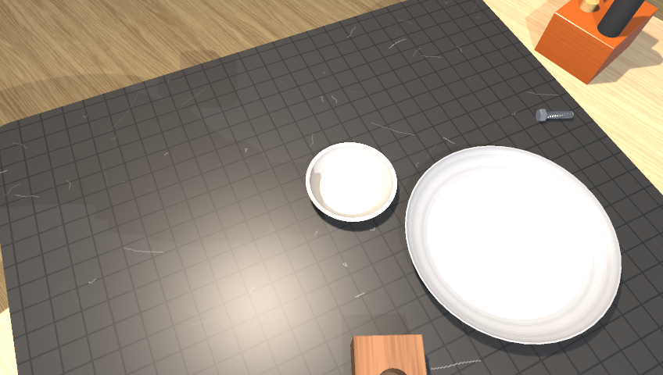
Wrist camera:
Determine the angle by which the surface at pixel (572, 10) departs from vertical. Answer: approx. 90 degrees
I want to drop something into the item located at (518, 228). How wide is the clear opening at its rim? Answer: approx. 141 mm
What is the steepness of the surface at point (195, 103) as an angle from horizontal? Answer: approx. 0 degrees
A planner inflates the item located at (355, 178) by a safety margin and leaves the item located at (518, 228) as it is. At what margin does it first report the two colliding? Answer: approx. 10 mm
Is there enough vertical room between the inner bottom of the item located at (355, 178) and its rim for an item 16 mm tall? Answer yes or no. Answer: no
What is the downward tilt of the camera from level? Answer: approx. 61 degrees
